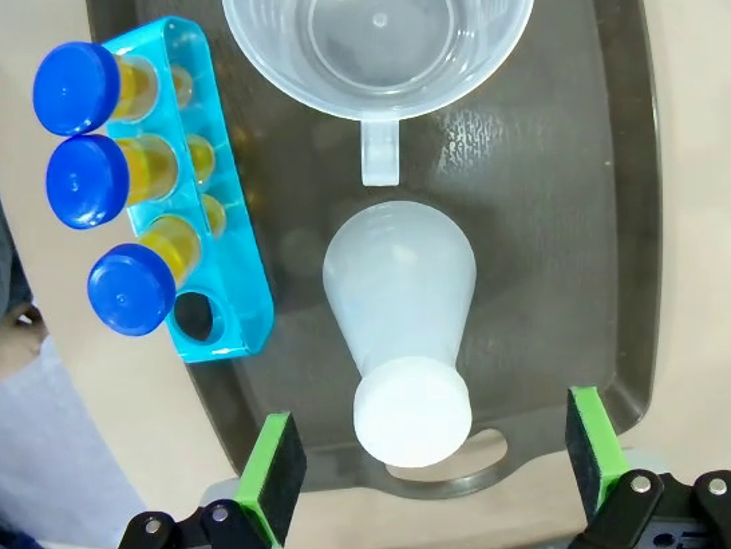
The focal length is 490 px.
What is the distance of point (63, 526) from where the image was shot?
69.90 inches

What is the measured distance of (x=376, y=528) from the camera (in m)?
0.367

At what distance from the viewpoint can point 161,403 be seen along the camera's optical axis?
0.326 metres

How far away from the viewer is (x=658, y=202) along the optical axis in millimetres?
231

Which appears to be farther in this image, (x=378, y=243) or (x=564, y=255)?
(x=564, y=255)

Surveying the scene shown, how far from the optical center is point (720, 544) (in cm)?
6.3

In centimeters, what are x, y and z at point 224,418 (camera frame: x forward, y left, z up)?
(29.6, 9.2, -9.2)

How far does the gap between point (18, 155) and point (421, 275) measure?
0.276m

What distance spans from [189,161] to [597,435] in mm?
191

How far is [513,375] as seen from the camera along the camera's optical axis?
0.303 meters

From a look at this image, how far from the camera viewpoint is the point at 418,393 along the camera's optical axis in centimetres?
14.5

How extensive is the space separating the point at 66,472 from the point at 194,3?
2.041 meters

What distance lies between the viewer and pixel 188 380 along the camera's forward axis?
1.042 feet

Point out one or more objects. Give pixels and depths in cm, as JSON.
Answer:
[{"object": "blue tube rack", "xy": [218, 236], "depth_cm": 22.5}]

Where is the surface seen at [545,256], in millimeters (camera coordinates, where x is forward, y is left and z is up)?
(272, -106, 11)

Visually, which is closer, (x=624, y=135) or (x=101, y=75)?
(x=101, y=75)

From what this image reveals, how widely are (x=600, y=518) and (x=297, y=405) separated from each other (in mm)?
257

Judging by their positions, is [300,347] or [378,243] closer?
[378,243]
